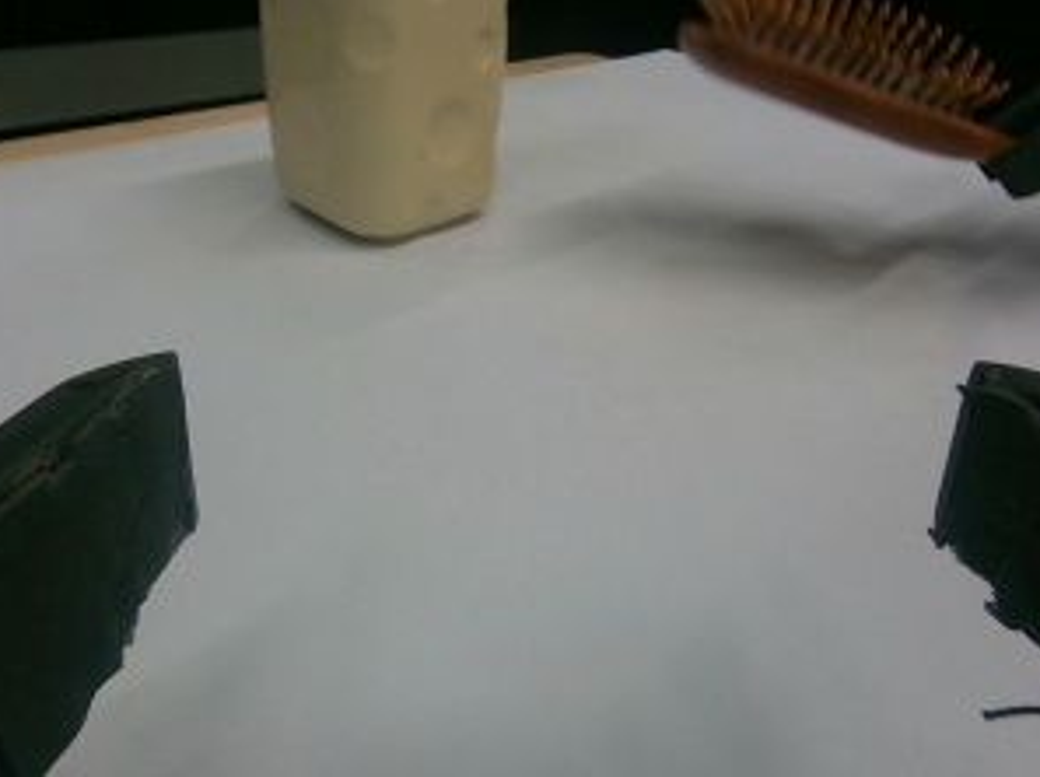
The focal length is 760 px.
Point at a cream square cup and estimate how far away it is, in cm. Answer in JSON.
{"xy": [383, 5], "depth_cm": 27.1}
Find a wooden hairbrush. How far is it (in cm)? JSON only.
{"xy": [817, 43], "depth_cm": 29.6}
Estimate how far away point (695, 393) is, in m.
0.251
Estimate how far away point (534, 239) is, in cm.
34.4
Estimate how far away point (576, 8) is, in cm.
147.0
